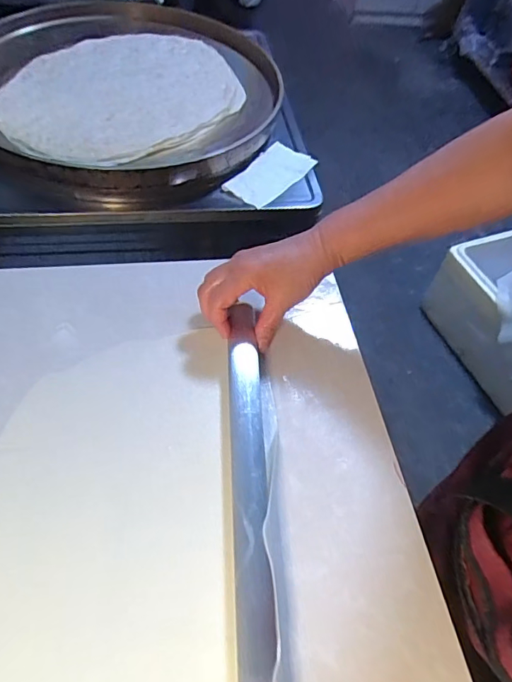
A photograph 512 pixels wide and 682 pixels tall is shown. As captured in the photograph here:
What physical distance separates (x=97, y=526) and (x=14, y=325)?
237 mm

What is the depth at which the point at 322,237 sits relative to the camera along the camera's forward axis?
1.558ft

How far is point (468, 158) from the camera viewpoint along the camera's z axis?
415 mm

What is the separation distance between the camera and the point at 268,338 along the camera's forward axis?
0.508m

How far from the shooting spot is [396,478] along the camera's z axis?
1.477 feet

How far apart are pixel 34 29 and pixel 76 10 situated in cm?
11.0

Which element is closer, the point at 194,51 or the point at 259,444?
the point at 259,444

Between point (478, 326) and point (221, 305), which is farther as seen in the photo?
point (478, 326)

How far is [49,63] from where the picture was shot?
89.9cm

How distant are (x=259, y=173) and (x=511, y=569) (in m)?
0.722

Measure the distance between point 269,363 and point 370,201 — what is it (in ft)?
0.625

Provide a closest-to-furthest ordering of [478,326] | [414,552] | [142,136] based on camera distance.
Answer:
[414,552], [142,136], [478,326]

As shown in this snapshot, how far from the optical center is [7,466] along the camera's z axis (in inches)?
16.57

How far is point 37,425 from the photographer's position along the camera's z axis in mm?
448

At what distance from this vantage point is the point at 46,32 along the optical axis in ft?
3.316

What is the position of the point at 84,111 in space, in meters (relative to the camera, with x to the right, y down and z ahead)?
(-0.300, -0.402, 0.841)

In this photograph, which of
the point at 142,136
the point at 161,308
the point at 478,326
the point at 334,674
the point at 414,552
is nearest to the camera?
the point at 334,674

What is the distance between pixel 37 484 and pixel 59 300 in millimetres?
209

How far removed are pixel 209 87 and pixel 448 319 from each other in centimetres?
114.5

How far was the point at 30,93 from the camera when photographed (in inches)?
33.75

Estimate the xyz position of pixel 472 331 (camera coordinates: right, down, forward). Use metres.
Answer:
(0.709, -0.031, 1.624)

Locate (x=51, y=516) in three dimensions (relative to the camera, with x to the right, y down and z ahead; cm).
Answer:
(-16.8, 14.4, 39.6)

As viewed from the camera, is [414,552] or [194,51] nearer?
[414,552]
